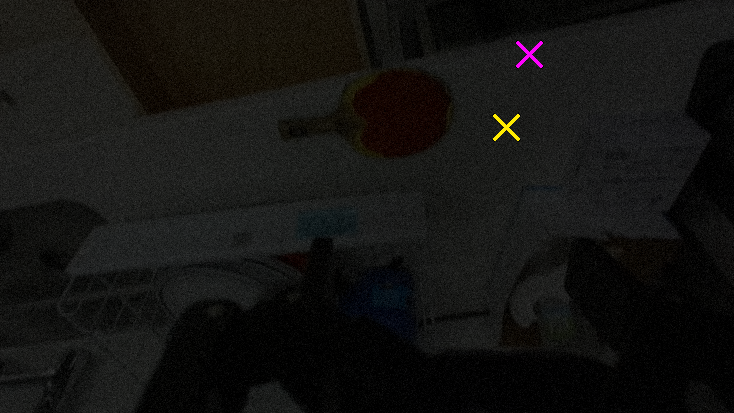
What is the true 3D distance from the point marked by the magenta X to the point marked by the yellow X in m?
0.093

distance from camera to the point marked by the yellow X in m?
0.526

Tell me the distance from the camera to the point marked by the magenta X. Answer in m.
0.460

